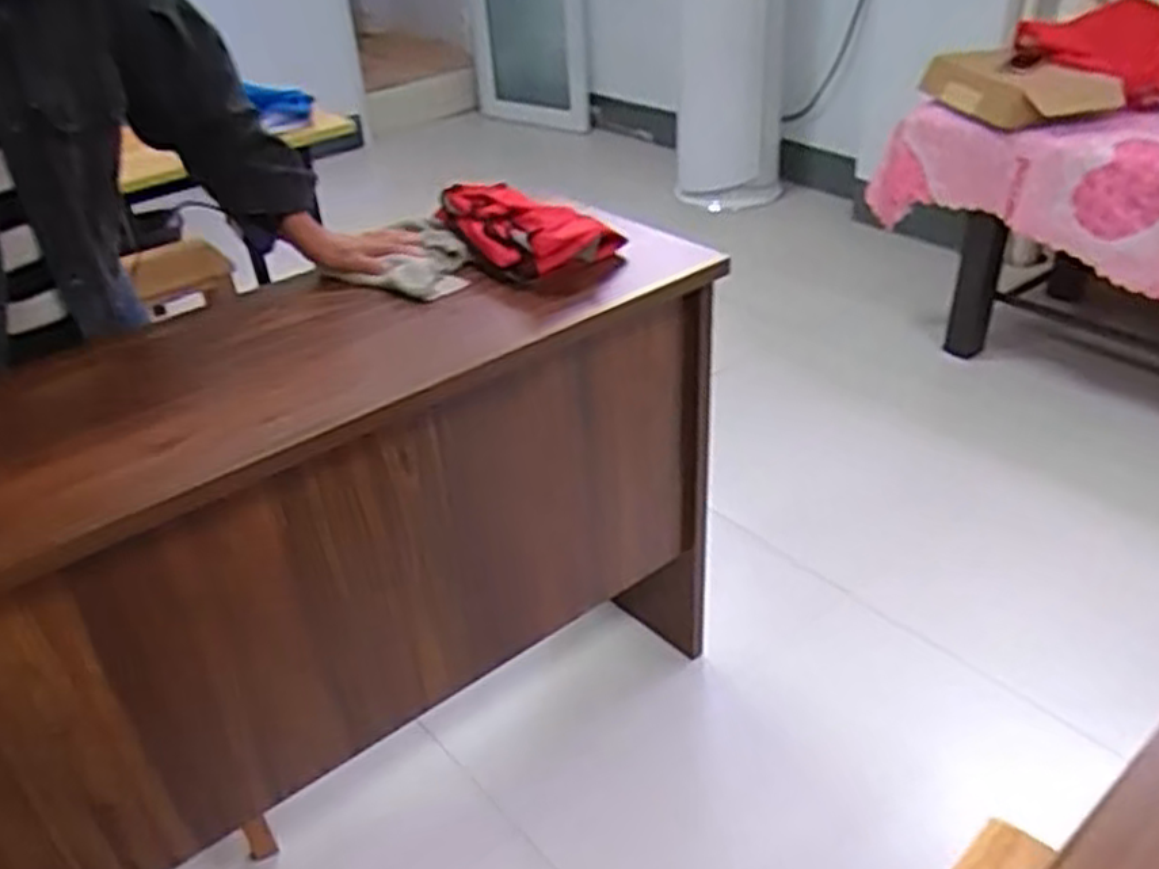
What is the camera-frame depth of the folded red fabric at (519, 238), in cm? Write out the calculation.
Edges: (440, 195), (617, 254)
Actual size parallel to the image plane ≈ 25.1 cm
Size in the image = √((617 − 440)² + (254 − 195)²) = 187 px
Focal length ≈ 970 px
Depth = focal length × actual size ÷ size in the image = 970 × 25.1 ÷ 187 = 130.2 cm
